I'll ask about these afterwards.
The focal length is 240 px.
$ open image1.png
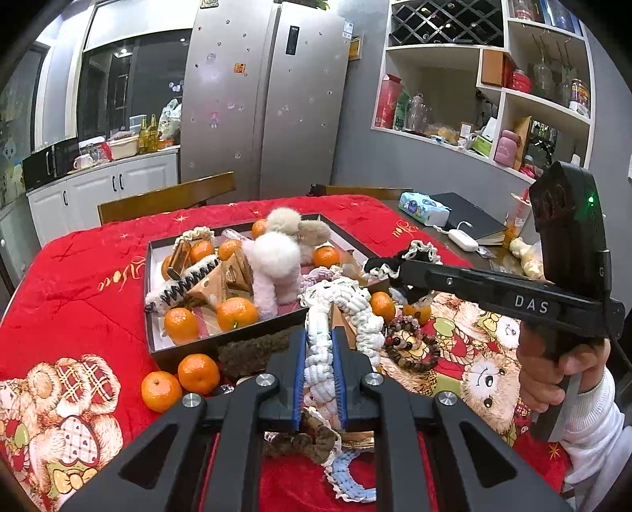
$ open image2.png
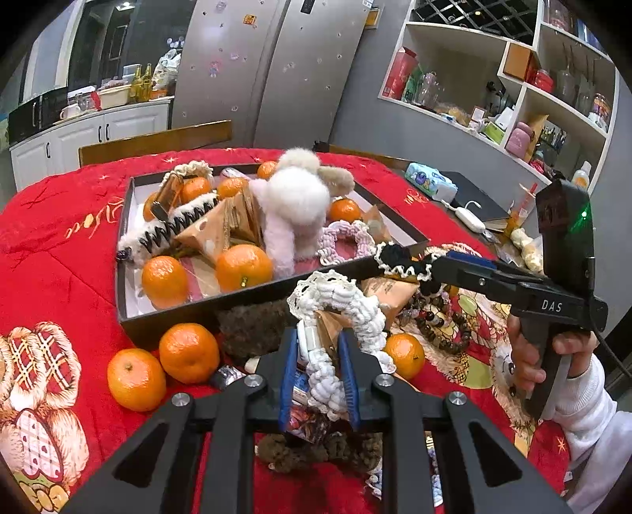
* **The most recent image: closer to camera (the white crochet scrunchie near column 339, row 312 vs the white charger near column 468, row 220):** the white crochet scrunchie
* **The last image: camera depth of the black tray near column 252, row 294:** 5.9 in
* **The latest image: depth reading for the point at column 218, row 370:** 5.3 in
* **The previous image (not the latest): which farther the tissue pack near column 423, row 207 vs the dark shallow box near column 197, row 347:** the tissue pack
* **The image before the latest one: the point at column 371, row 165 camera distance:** 47.6 in
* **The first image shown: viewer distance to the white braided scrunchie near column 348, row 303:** 5.2 in
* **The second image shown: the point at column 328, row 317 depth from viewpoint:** 5.1 in
